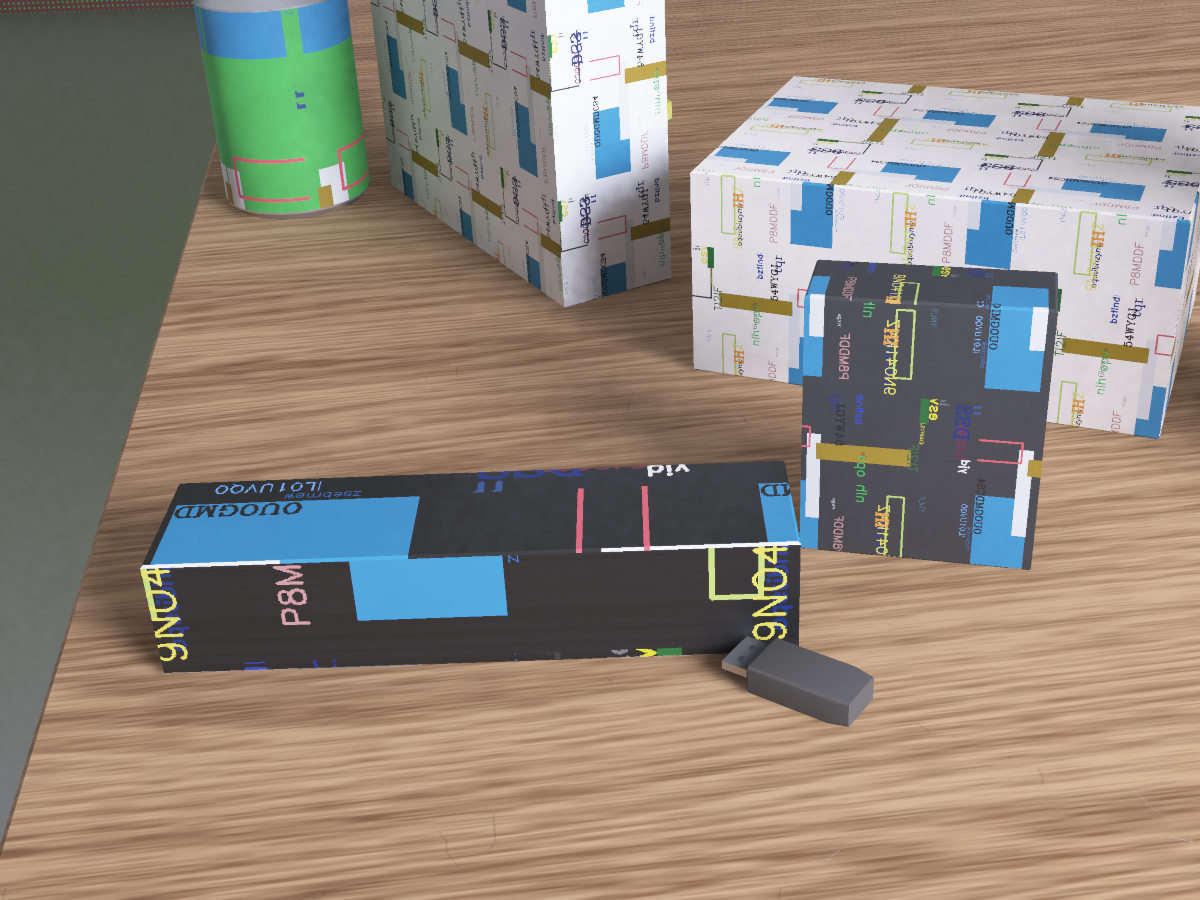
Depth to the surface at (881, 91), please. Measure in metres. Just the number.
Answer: 0.661
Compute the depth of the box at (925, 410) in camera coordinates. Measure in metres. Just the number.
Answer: 0.476
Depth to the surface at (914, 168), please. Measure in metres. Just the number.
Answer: 0.578
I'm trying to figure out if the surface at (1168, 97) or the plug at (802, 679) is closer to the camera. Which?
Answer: plug at (802, 679)
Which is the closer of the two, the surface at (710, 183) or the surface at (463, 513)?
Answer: surface at (463, 513)
